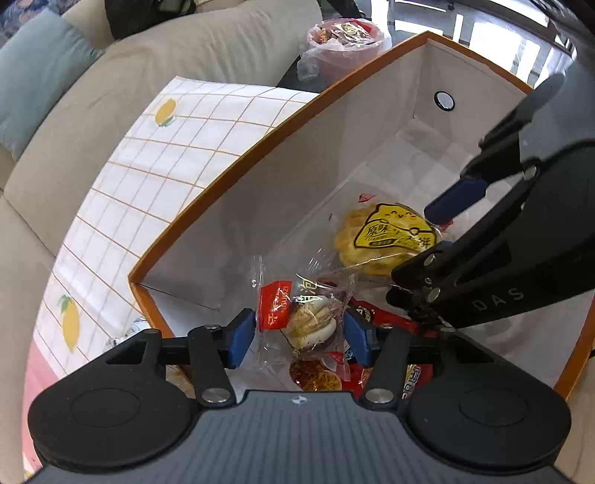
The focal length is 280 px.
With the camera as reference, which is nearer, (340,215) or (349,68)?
(340,215)

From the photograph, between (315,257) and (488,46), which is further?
(488,46)

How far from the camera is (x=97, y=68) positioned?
0.499m

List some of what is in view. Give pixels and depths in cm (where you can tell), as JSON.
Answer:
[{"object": "yellow waffle packet", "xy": [386, 238], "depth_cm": 17.5}, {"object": "orange-rimmed white box", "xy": [238, 174], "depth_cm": 14.7}, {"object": "clear-wrapped cream sandwich biscuit", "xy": [310, 324]}, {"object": "lemon-print checked tablecloth", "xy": [160, 167], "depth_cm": 31.1}, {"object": "plastic liner", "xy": [342, 40], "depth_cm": 60.2}, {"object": "beige sofa", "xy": [111, 93], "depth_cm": 41.3}]

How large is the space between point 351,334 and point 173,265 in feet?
0.347

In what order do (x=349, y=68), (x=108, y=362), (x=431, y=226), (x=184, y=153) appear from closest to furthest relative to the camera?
1. (x=108, y=362)
2. (x=431, y=226)
3. (x=184, y=153)
4. (x=349, y=68)

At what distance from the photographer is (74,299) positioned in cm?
27.3

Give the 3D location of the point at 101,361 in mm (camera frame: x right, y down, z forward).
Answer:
(-61, 35, 65)

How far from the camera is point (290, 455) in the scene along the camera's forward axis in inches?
1.66

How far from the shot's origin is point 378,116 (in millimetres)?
210

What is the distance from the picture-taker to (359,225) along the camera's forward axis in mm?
189

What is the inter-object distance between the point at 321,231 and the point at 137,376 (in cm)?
19.6

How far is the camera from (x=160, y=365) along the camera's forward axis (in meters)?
0.076

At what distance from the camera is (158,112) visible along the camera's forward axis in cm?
35.9

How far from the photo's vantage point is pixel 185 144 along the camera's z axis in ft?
1.038

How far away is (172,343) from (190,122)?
1.104 ft

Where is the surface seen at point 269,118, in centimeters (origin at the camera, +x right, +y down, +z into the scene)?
(-3.5, -15.5, 30.3)

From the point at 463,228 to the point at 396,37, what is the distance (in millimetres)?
1791
